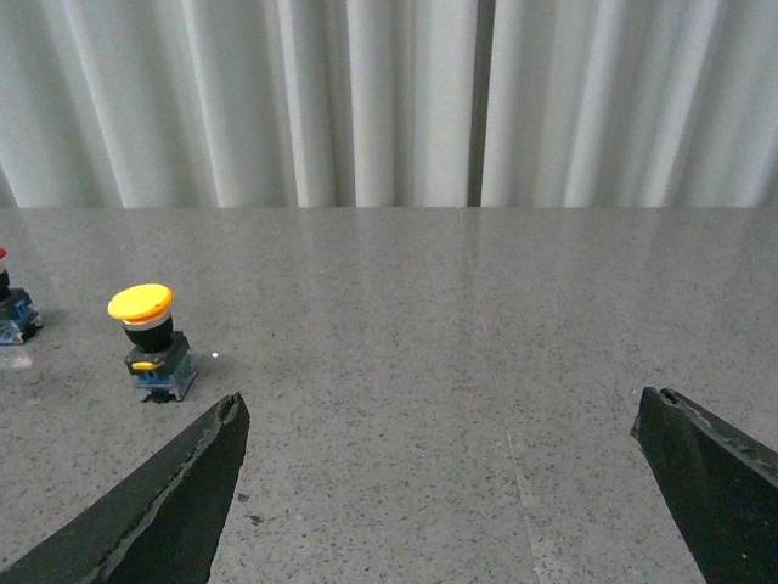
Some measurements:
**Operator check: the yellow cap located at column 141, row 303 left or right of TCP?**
That's left.

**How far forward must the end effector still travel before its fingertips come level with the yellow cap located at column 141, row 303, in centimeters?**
17.6 cm ahead.

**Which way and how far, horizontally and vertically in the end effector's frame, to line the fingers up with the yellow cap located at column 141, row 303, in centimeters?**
Move 16.0 cm to the left and 8.0 cm down.

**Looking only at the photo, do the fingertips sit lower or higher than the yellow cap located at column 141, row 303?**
The fingertips are lower in the photo.

